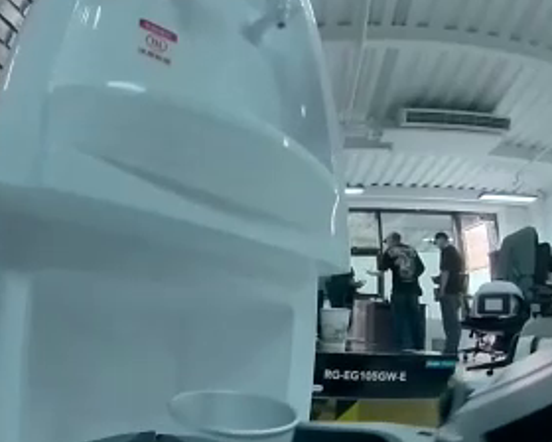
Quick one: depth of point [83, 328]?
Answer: approximately 0.130 m
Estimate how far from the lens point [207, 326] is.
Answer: approximately 0.200 m
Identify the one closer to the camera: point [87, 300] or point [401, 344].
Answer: point [87, 300]
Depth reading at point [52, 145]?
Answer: approximately 0.105 m
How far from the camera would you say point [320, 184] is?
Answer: approximately 0.217 m
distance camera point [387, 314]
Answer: approximately 4.068 m
